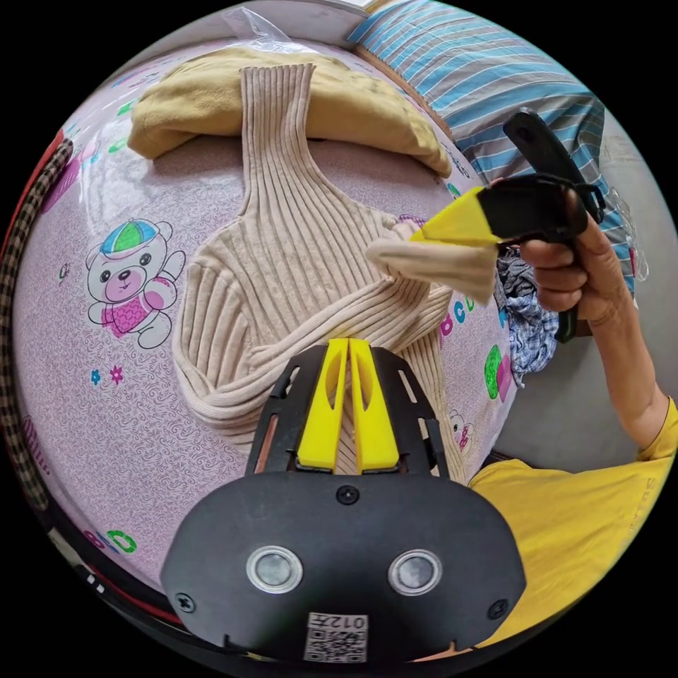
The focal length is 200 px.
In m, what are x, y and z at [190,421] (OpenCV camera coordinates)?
(-0.142, 0.072, 0.146)

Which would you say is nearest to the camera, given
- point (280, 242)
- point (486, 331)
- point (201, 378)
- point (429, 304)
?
point (201, 378)

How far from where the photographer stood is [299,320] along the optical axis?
0.192m

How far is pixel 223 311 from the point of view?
15.4 centimetres

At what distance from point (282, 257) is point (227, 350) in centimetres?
10.5

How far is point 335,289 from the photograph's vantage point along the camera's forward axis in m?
0.212

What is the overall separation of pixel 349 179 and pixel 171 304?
29.6 cm

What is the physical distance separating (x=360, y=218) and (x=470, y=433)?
47.4 centimetres

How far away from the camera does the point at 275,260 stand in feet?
0.595

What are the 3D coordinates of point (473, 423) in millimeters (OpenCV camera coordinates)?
(301, 180, 375)

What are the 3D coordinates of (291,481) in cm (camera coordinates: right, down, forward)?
(-1.5, 4.0, 5.0)

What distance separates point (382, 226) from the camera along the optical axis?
24.5 centimetres

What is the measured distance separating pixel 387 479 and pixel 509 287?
709mm

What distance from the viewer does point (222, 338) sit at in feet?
0.512

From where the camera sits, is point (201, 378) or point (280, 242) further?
point (280, 242)

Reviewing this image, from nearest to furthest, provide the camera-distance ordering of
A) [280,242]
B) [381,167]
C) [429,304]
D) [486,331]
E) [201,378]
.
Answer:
[201,378] < [280,242] < [429,304] < [381,167] < [486,331]

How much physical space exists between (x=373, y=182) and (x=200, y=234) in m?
0.280

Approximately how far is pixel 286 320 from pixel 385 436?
147 millimetres

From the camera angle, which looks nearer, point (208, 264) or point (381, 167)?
point (208, 264)

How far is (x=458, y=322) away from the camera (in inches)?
13.84

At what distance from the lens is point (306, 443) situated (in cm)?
6.6

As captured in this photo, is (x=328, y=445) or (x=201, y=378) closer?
(x=328, y=445)

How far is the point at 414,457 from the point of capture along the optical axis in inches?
2.45
